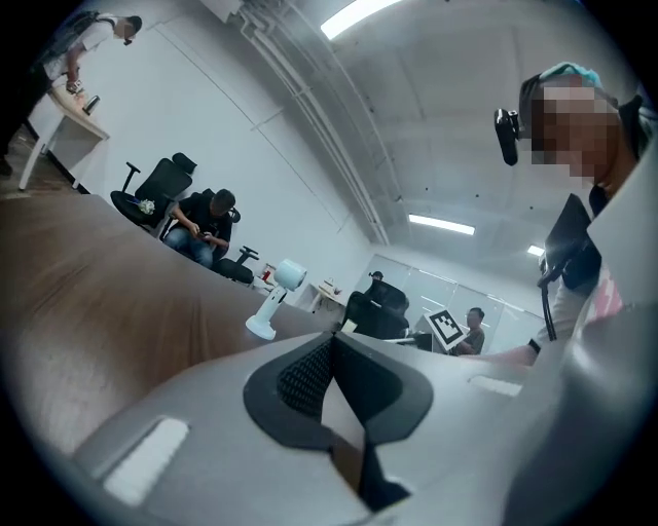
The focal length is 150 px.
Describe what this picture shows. A fisheye view past a gripper's dark jaws shows a brown table in a white-walled room with several people and office chairs.
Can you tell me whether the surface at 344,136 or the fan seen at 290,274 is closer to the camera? fan seen at 290,274
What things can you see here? Gripper, table, pale blue and white device, office chairs, people, black-and-white marker, ceiling lights
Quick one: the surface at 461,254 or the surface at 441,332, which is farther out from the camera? surface at 461,254
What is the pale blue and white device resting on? It is on the brown table.
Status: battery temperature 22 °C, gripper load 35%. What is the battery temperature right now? 22 °C
